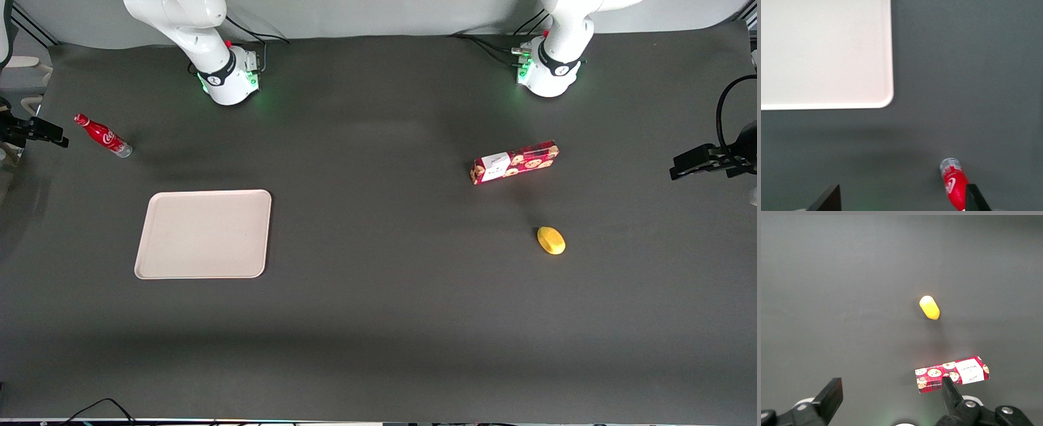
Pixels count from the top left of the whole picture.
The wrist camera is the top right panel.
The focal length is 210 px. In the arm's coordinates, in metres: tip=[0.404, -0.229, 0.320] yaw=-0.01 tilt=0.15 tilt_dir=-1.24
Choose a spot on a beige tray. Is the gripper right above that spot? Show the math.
Beige tray: pixel (813, 44)
Where the gripper would land: (902, 101)
Gap right in the picture ≈ -0.174 m
Gap up in the picture ≈ 0.123 m
Picture right, in the arm's axes = (cos(yaw), sin(yaw)) = (cos(-0.01), sin(-0.01)) = (1.000, -0.010)
Picture up, in the arm's axes = (-sin(yaw), cos(yaw)) = (0.010, 1.000)
Move = gap right × picture right + gap up × picture up = -0.174 × (1.000, -0.010) + 0.123 × (0.010, 1.000) = (-0.173, 0.125) m
Target = tip + move = (0.404, -0.229) + (-0.173, 0.125) = (0.231, -0.104) m
Distance to move = √((-0.173)² + 0.125²) = 0.213 m
Lined up (within 0.02 m)? 0.213 ≥ 0.02, so no
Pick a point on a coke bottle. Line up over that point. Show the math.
Coke bottle: pixel (957, 192)
Where the gripper would land: (902, 101)
Gap right in the picture ≈ 0.097 m
Gap up in the picture ≈ -0.152 m
Picture right, in the arm's axes = (cos(yaw), sin(yaw)) = (cos(-0.01), sin(-0.01)) = (1.000, -0.010)
Picture up, in the arm's axes = (-sin(yaw), cos(yaw)) = (0.010, 1.000)
Move = gap right × picture right + gap up × picture up = 0.097 × (1.000, -0.010) + (-0.152) × (0.010, 1.000) = (0.095, -0.153) m
Target = tip + move = (0.404, -0.229) + (0.095, -0.153) = (0.499, -0.382) m
Distance to move = √(0.095² + (-0.153)²) = 0.180 m
Lined up before moving (within 0.02 m)? 0.180 ≥ 0.02, so no
